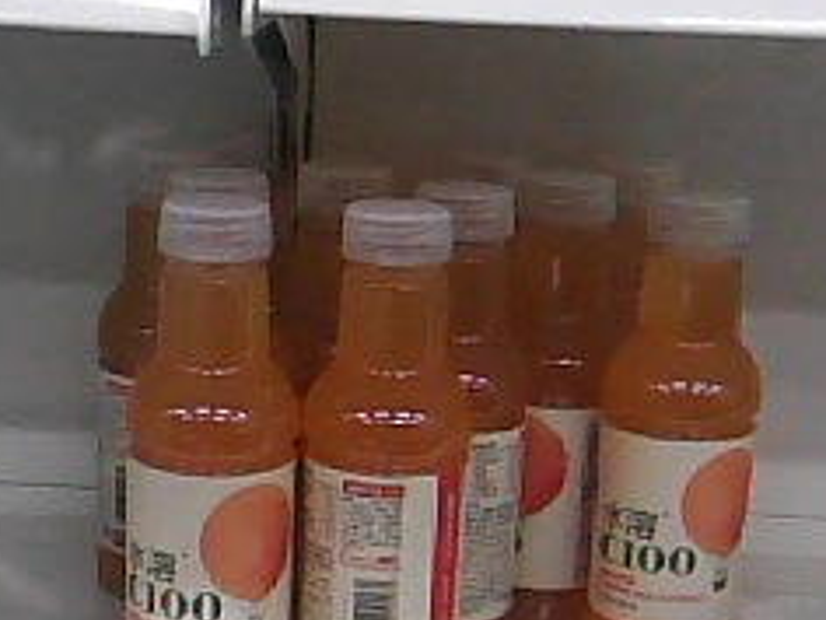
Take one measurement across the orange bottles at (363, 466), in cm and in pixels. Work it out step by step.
Real size ~ 5.9 cm
Edge pixels: (303, 464), (464, 470)
Size in pixels = sqrt((464 - 303)**2 + (470 - 464)**2) = 161 px
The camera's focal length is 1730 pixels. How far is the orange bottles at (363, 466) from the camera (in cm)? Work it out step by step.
Depth = focal length * real size / size in pixels = 1730 * 5.9 / 161 = 63.4 cm
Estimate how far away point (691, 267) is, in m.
0.671
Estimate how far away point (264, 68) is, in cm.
79.2
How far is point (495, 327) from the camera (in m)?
0.669
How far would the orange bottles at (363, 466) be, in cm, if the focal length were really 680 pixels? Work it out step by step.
Depth = focal length * real size / size in pixels = 680 * 5.9 / 161 = 24.9 cm
